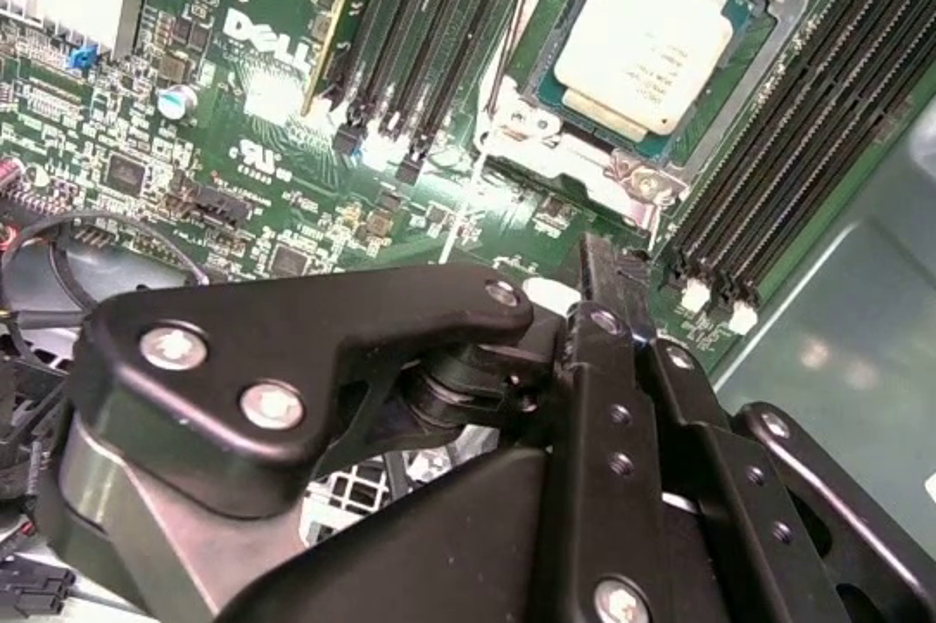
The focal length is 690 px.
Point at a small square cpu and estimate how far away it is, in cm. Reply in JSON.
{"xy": [653, 42], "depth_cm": 19.8}
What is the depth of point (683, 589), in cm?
7.9
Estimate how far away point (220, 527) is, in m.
0.067
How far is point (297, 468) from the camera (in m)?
0.067
